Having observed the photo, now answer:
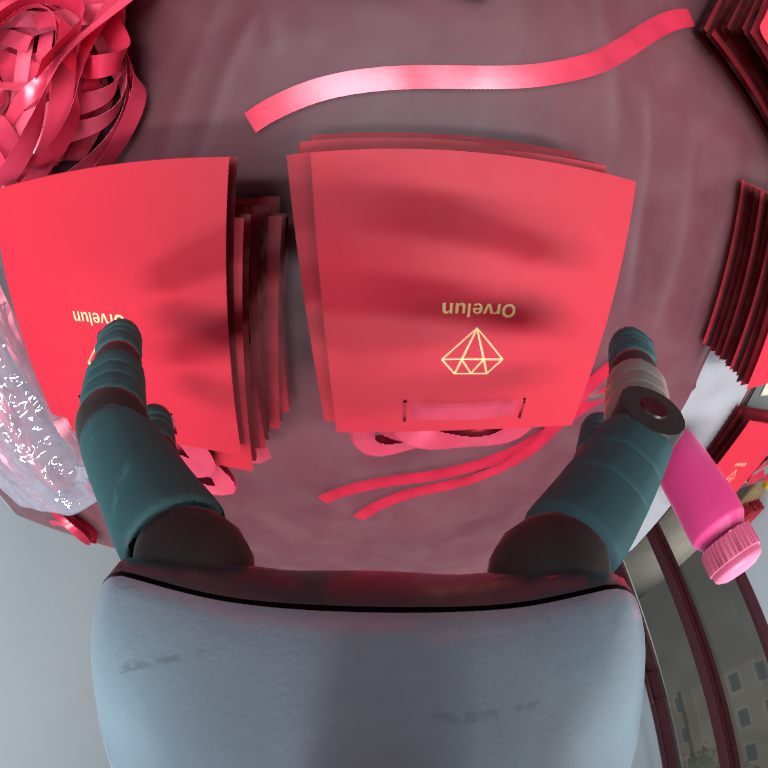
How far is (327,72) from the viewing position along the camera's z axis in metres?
0.150

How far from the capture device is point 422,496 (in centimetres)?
35.8

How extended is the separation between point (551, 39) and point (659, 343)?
0.249 metres

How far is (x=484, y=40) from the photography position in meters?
0.136

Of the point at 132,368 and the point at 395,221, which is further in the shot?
the point at 395,221

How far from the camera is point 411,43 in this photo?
0.457ft

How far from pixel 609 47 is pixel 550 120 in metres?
0.074

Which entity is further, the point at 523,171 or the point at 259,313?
the point at 259,313

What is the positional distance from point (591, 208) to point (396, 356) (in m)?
0.122

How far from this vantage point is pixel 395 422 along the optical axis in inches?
8.32

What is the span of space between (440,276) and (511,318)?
0.140 feet

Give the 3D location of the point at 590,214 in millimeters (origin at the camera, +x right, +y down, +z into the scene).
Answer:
(96, -79, 139)

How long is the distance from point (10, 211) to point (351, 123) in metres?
0.194

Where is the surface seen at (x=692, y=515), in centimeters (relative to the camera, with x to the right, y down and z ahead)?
(30.0, 12.8, 25.0)

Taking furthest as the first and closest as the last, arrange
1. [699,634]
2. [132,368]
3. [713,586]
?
[713,586] > [699,634] > [132,368]

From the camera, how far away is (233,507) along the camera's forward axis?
14.77 inches

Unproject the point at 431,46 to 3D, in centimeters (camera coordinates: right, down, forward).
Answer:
(2.6, -18.7, 14.0)

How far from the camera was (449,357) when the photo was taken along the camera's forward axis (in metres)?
0.186

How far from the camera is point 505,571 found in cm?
4.3

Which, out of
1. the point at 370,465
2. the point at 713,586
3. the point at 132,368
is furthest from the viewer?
the point at 713,586

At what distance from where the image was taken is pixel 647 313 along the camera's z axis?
9.28 inches

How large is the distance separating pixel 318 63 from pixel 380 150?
0.093 meters

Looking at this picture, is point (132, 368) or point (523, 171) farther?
point (523, 171)
